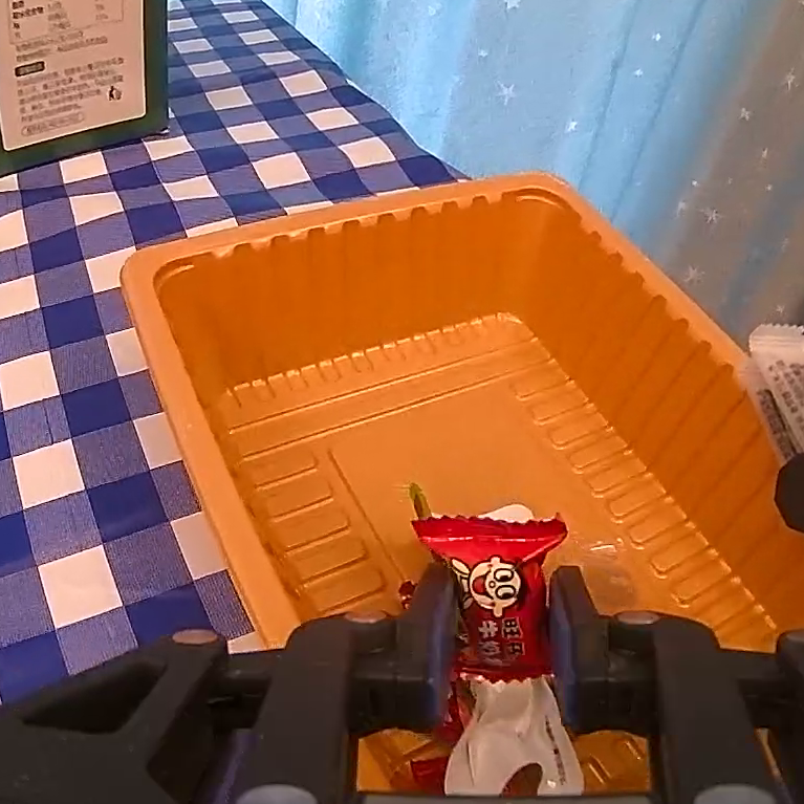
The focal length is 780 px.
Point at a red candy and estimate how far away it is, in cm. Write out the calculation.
Position in the image: (495, 559)
Edge pixels: (485, 677), (489, 519)
Size in the image = sqrt((489 - 485)**2 + (677 - 519)**2) = 158 px
Physical size ~ 3.1 cm
Depth = focal length * physical size / size in the image = 780 * 3.1 / 158 = 15.3 cm
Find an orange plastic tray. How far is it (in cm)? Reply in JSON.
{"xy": [472, 341], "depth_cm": 37.7}
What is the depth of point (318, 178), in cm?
43.7
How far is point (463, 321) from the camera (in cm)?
38.2
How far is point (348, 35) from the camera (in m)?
0.781
